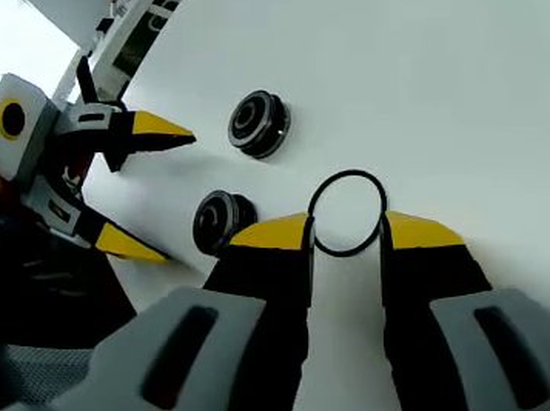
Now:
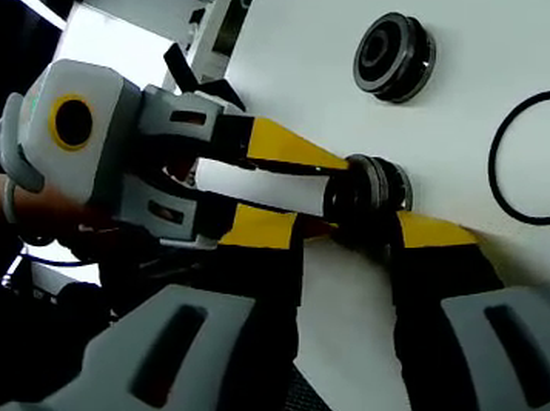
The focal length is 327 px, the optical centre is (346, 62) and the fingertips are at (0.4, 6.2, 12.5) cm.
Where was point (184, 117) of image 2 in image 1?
[87, 118]
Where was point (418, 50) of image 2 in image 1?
[275, 122]
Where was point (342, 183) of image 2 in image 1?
[208, 209]
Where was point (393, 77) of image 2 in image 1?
[254, 139]
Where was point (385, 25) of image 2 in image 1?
[255, 99]
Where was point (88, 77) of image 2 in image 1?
[26, 90]
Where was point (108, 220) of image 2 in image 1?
[15, 204]
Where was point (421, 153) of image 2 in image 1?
[265, 196]
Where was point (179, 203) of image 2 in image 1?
[68, 208]
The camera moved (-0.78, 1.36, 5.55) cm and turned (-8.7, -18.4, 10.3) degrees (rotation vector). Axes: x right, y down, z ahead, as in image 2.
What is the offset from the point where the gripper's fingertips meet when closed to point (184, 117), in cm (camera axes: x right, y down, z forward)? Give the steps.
Same point in image 1: (87, 118)
Lens distortion: too large to triangulate
Estimated depth ≈ 16.0 cm
Right of the camera ≈ -8.8 cm
Down from the camera ≈ 3.0 cm
Offset = (right, down, depth) − fingertips = (-8.8, 3.0, 16.0) − (0.4, 6.2, 12.5) = (-9.2, -3.2, 3.5) cm
Is that point where the fingertips would close? no
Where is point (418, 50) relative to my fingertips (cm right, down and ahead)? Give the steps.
Same point in image 1: (275, 122)
Lens distortion: too large to triangulate
Estimated depth ≈ 14.3 cm
Right of the camera = (x − centre x) × depth / focal length = (418 − 346) × 14.3 / 327 = 3.1 cm
Down from the camera = (y − centre y) × depth / focal length = (50 − 62) × 14.3 / 327 = -0.5 cm
Offset = (right, down, depth) − fingertips = (3.1, -0.5, 14.3) − (0.4, 6.2, 12.5) = (2.7, -6.7, 1.8) cm
Is that point where the fingertips would close? no
